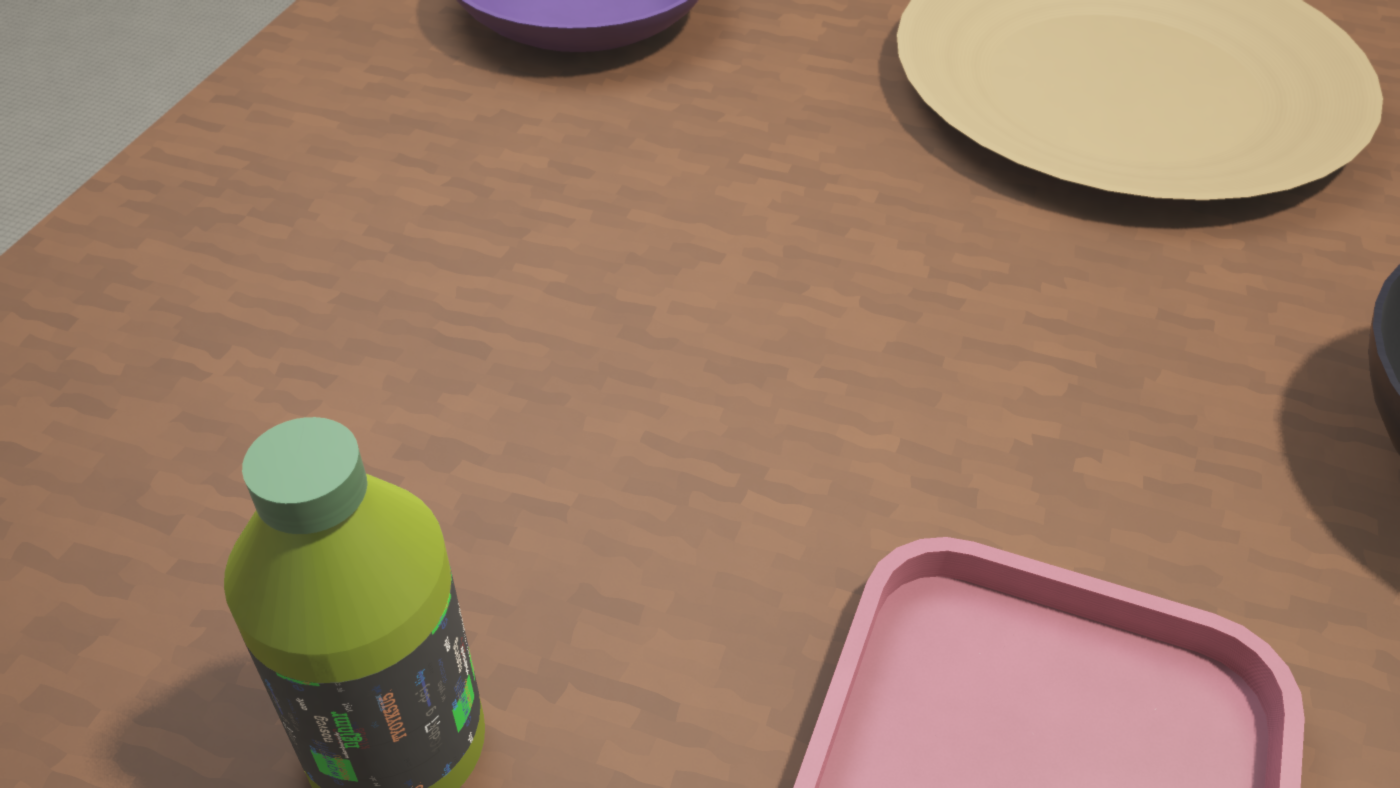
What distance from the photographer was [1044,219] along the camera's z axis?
0.644 meters

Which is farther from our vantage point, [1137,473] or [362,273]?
[362,273]

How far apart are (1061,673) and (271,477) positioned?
0.287 m

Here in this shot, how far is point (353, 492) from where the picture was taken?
333 millimetres

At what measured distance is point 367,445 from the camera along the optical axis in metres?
0.534

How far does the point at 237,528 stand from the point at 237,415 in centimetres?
6.3

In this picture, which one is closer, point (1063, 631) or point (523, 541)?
point (1063, 631)

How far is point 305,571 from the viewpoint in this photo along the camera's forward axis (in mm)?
337

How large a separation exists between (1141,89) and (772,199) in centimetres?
23.8

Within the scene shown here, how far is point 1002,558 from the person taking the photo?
0.471 metres

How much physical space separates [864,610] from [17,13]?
2276mm

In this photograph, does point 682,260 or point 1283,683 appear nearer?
point 1283,683

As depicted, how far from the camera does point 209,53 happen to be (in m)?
2.116

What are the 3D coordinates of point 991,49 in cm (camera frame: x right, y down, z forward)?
(17.4, -20.5, 74.7)

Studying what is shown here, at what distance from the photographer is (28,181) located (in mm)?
1868

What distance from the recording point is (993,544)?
50.0cm

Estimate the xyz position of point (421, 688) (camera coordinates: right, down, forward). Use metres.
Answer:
(-0.083, 0.088, 0.375)

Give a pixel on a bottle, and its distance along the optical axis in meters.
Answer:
[352,616], 0.343 meters
